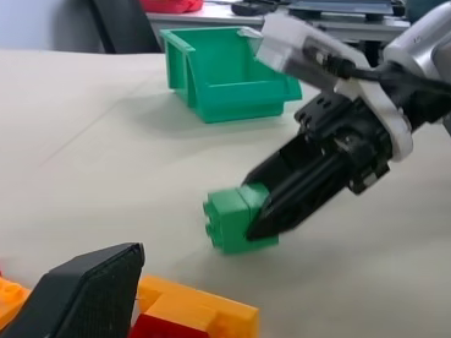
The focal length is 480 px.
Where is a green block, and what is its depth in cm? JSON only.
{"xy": [238, 216], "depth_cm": 28.7}
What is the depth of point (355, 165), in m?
0.275
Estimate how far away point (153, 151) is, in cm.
44.8
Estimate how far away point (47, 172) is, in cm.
40.1
